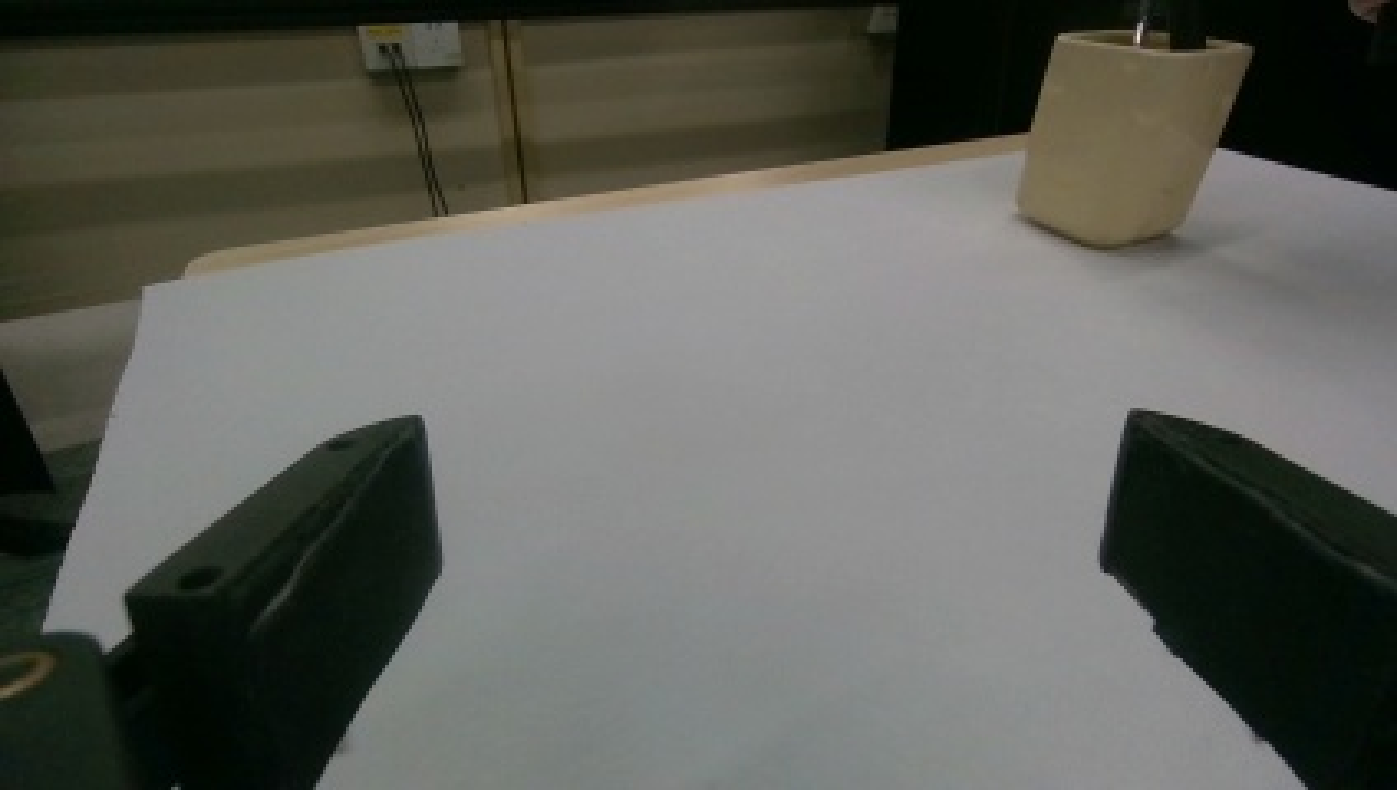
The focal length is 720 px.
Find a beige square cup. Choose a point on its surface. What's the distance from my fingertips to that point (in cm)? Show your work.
Where the fingertips would meet: at (760, 443), depth ≈ 11.4 cm
Beige square cup: at (1131, 100), depth ≈ 37.9 cm
Forward = object depth − fingertip depth = 37.9 − 11.4 = 26.5 cm
Right of the fingertips ≈ 22.1 cm
Down from the fingertips ≈ -16.6 cm
Distance = √(forward² + right² + down²) = √(26.5² + 22.1² + (-16.6)²) = 38.3 cm
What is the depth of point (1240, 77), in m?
0.387
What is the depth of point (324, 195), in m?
1.349
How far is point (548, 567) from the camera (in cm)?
22.1
